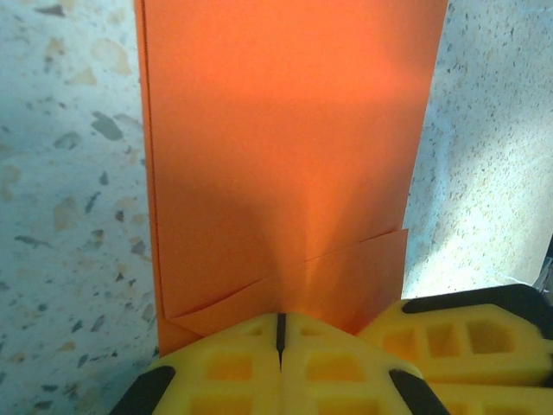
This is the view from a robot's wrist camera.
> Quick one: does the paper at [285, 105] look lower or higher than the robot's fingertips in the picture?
Higher.
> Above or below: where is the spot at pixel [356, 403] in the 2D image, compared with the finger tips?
Below.
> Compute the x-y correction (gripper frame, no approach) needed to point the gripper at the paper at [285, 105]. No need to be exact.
Right: 1 mm and up: 59 mm.
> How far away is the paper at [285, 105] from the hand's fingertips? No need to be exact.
60 mm.
